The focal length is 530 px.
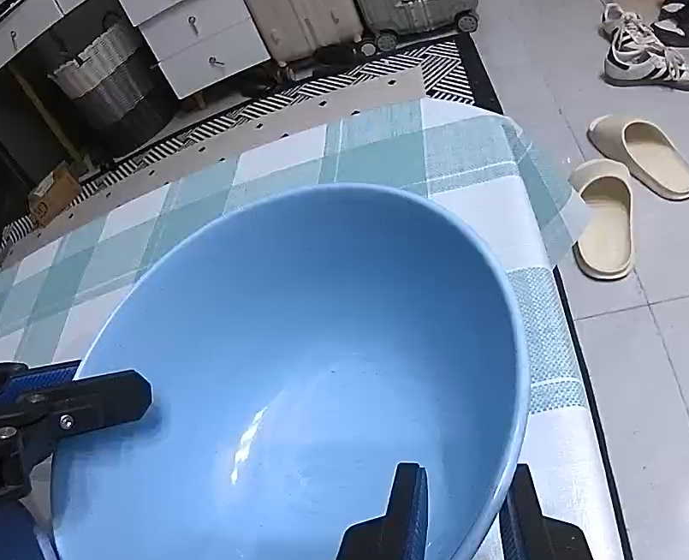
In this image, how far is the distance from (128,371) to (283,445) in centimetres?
7.4

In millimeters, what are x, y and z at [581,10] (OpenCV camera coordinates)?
(730, -938, 1463)

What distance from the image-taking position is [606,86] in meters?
1.138

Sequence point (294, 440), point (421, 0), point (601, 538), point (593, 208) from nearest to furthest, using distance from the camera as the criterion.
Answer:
point (601, 538) < point (294, 440) < point (593, 208) < point (421, 0)

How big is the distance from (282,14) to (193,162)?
1.830 feet

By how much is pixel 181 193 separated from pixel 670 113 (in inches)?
42.38

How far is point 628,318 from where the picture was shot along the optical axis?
0.730 m

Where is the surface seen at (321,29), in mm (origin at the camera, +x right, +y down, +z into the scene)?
(-113, -836, 1614)

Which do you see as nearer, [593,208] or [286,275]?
[286,275]

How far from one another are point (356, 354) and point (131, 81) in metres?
1.951

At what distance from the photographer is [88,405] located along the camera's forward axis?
16.7 centimetres

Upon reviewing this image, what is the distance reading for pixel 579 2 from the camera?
1512mm

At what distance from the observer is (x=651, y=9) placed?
4.348ft

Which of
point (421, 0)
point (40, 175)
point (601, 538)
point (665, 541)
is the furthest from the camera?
point (40, 175)

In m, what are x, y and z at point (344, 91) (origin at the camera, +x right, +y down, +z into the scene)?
(-0.020, -0.582, 1.549)

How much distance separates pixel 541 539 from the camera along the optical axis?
8.1 centimetres

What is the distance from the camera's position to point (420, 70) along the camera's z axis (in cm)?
147.4

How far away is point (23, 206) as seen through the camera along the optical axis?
2005 mm

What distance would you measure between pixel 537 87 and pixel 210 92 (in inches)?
48.41

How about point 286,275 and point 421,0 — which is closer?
point 286,275

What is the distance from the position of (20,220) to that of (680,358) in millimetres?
2485

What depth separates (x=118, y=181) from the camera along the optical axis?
1819 millimetres

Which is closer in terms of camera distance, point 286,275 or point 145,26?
point 286,275
